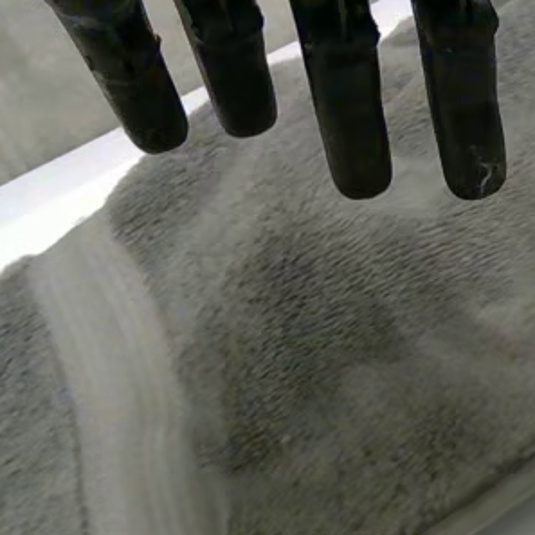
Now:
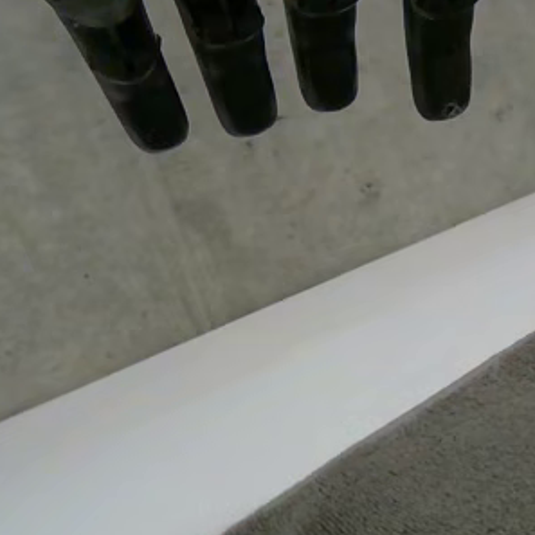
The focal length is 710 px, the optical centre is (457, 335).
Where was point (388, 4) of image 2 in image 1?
out of view
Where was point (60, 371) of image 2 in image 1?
out of view
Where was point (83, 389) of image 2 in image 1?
out of view
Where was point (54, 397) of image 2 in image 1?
out of view
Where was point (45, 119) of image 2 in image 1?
out of view
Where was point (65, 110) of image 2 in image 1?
out of view
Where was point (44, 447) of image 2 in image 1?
out of view
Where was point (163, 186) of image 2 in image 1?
out of view
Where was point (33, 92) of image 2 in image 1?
out of view
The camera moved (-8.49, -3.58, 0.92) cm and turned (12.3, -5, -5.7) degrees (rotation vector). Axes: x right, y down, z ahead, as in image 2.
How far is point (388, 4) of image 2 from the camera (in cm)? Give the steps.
Same point in image 1: out of view, so can't triangulate
Depth ≈ 74.0 cm
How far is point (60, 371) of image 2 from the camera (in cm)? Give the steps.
Same point in image 1: out of view, so can't triangulate
Depth ≈ 60.3 cm
